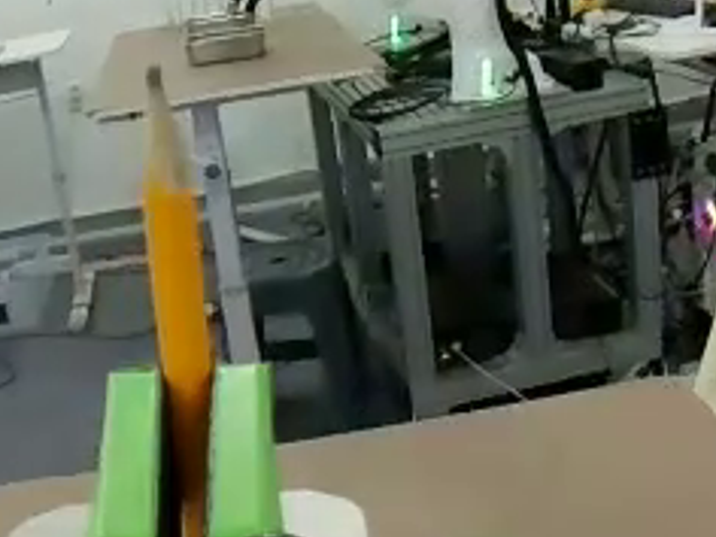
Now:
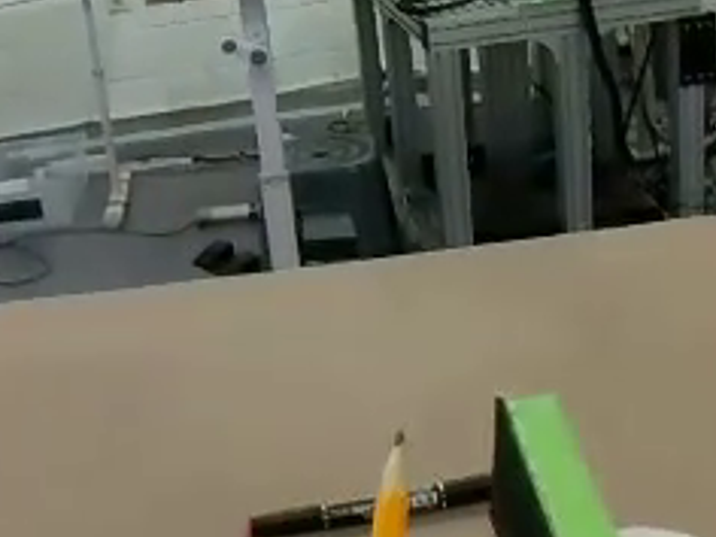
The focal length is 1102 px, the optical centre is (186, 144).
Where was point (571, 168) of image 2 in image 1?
[527, 270]
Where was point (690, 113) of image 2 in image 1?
[644, 206]
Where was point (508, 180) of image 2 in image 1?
[466, 275]
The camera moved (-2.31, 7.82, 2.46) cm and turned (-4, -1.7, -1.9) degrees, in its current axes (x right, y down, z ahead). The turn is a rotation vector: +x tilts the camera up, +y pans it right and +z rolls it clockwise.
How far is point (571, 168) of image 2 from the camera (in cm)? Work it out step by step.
Same point in image 1: (527, 270)
Lens distortion: too large to triangulate
Depth by eye ≈ 237.7 cm
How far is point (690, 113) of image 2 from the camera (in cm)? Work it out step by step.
Same point in image 1: (644, 206)
Lens distortion: too large to triangulate
Depth by eye ≈ 231.9 cm
